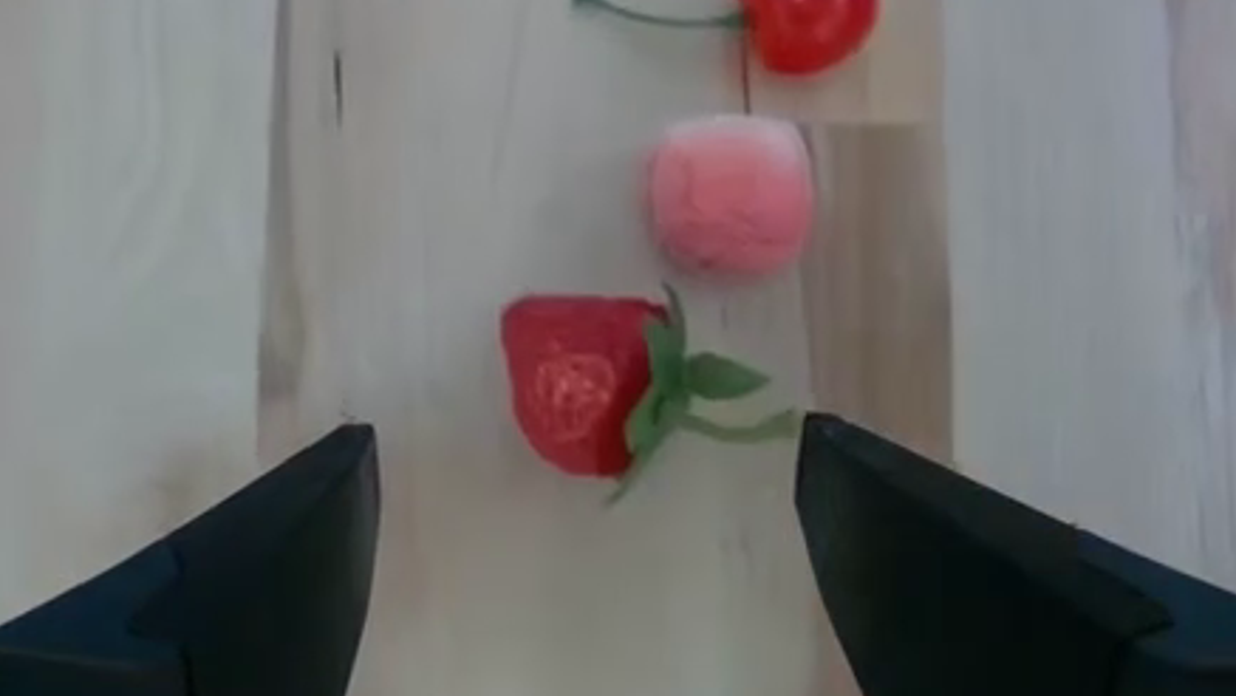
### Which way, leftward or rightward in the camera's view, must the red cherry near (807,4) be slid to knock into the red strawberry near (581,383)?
Leftward.

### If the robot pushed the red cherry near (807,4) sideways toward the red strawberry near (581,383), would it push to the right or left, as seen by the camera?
Left.

